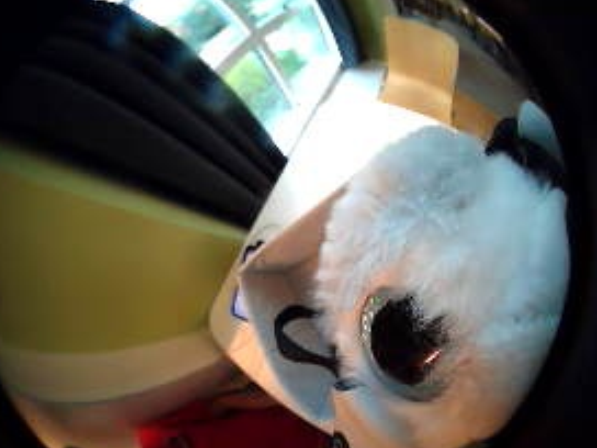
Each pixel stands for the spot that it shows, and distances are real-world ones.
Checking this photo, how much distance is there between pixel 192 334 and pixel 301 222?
19.54 inches

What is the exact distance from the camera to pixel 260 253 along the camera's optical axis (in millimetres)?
239

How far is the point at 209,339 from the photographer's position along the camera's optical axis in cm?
42.3

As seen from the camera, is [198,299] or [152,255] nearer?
[152,255]

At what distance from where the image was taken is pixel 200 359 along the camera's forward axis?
333mm

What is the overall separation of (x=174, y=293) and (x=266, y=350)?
0.944ft

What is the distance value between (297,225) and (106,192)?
324mm

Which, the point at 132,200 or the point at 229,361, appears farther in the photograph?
the point at 229,361

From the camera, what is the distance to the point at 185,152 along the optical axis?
37.5 centimetres

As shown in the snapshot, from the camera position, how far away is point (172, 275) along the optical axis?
0.30 metres

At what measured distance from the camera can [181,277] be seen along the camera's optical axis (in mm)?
329

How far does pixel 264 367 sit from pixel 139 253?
0.40 meters

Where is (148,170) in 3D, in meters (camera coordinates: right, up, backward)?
(-0.375, 0.141, -0.307)

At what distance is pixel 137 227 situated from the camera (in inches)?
8.36

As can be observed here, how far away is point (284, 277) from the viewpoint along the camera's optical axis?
0.35m

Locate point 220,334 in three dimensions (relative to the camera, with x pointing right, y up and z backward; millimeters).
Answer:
(-205, -335, -411)

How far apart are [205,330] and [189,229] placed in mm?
370

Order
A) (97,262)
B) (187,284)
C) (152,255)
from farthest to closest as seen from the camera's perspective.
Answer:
(187,284) > (152,255) > (97,262)

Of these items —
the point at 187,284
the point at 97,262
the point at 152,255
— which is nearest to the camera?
the point at 97,262

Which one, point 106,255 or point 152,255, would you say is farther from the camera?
point 152,255

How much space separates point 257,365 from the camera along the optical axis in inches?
13.90

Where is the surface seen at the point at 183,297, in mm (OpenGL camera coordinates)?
(-281, -199, -348)

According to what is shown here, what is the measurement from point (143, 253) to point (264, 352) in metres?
0.28
